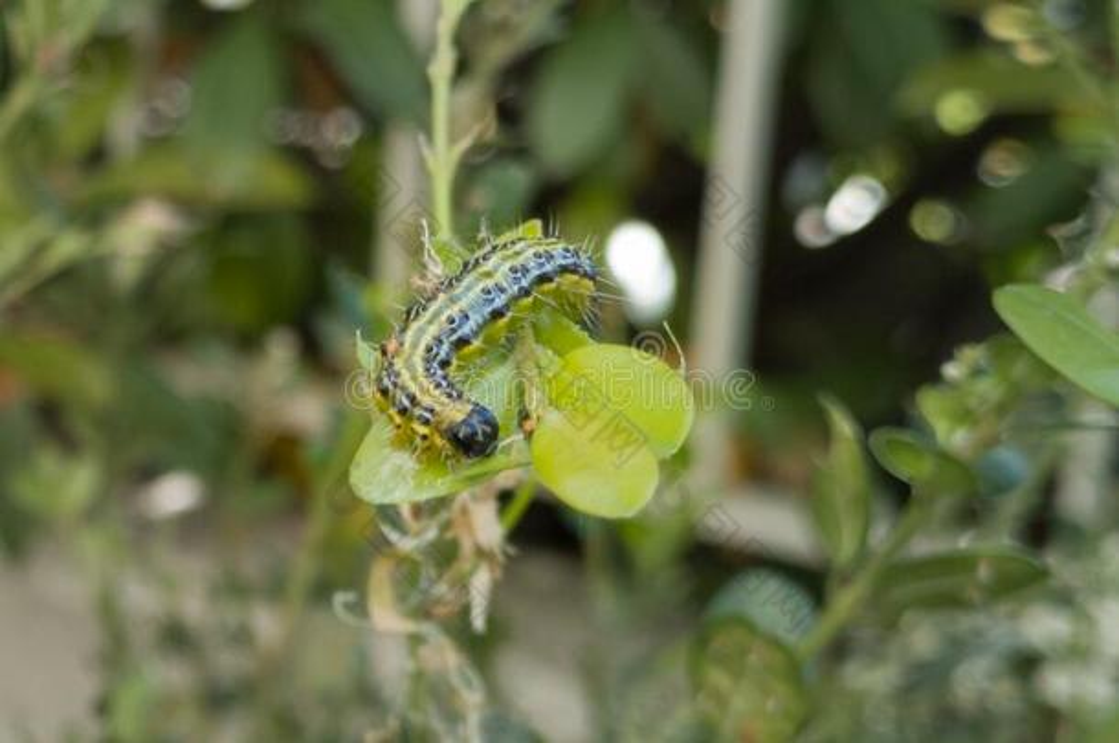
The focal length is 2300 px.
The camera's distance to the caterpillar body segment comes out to 22.4 cm.
